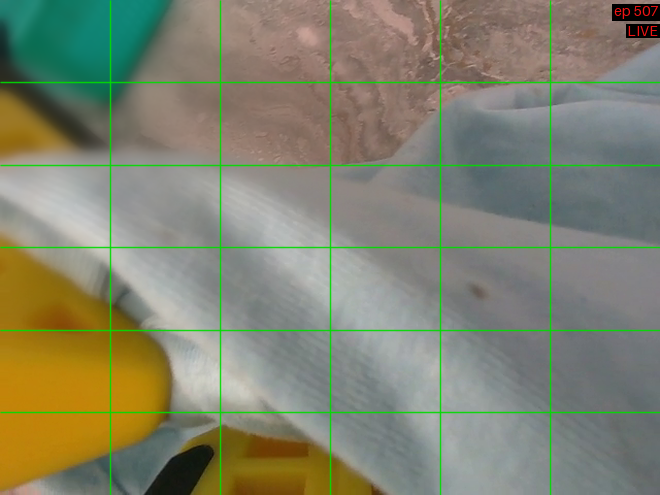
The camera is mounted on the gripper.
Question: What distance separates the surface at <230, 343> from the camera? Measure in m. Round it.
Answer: ~0.05 meters

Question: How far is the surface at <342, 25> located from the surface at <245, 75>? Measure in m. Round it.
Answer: ~0.09 meters

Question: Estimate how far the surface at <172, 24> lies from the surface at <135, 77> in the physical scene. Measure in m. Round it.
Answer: ~0.07 meters

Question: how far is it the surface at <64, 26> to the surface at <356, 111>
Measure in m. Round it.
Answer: ~0.31 meters

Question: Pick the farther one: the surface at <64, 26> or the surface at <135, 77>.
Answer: the surface at <135, 77>

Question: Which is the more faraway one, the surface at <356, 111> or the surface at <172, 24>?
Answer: the surface at <172, 24>

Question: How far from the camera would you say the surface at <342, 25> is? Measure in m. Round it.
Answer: ~0.30 meters

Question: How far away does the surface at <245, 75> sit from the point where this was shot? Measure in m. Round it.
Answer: ~0.34 meters

